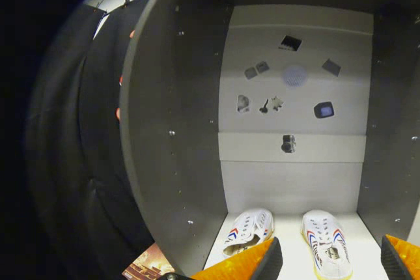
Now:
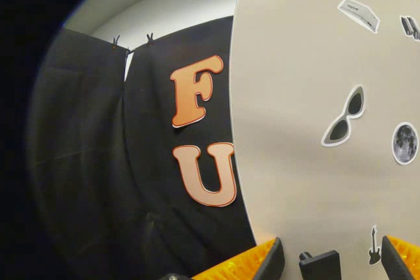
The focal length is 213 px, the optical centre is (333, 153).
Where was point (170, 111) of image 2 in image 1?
[119, 70]
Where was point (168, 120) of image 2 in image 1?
[117, 78]
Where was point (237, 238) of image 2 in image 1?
hidden
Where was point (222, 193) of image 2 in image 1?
hidden
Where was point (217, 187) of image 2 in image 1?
hidden
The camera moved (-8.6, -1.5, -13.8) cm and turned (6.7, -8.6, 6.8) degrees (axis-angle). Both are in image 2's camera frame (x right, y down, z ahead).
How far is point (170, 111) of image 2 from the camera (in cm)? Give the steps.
Same point in image 1: (119, 70)
Lens distortion: too large to triangulate
Depth ≈ 76.5 cm
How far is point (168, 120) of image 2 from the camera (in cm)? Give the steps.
Same point in image 1: (117, 78)
Lens distortion: too large to triangulate
Depth ≈ 76.9 cm
